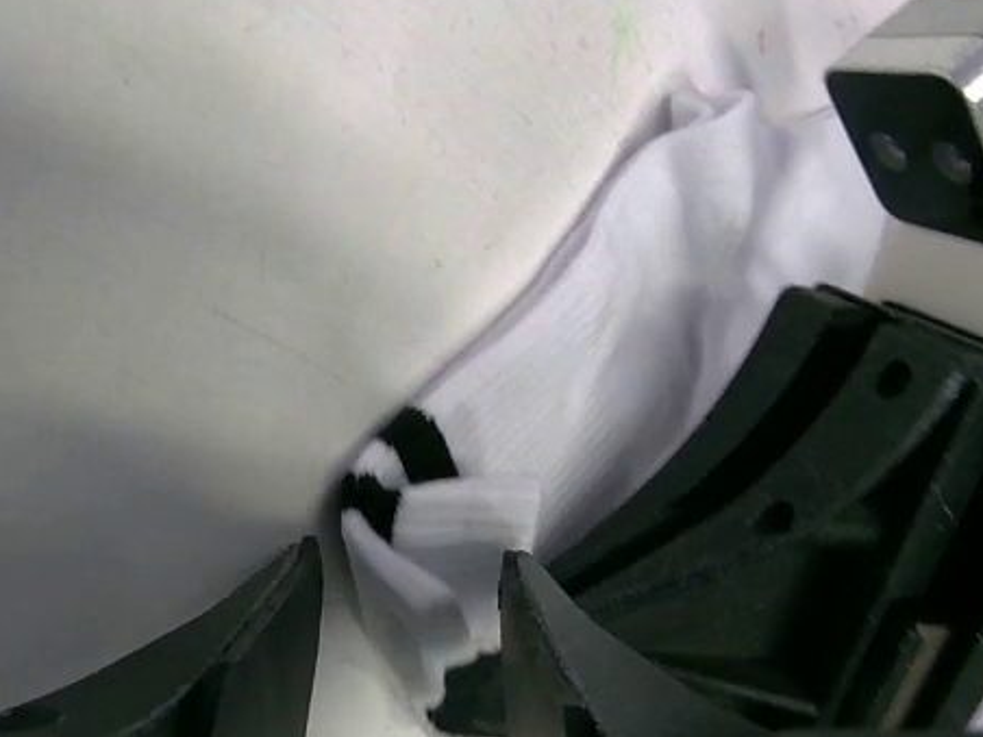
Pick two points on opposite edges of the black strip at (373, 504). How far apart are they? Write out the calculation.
Real span ≈ 1.1 cm
Opposite edges: (341, 486), (394, 517)
Span in the image = √((394 − 341)² + (517 − 486)²) = 61 px
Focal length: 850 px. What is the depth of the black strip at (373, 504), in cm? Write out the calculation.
Depth = focal length × real span ÷ span in the image = 850 × 1.1 ÷ 61 = 15.3 cm
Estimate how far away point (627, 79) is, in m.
0.182
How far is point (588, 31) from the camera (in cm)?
16.8
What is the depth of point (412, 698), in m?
0.179
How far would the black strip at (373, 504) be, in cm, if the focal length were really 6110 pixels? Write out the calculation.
Depth = focal length × real span ÷ span in the image = 6110 × 1.1 ÷ 61 = 110.2 cm
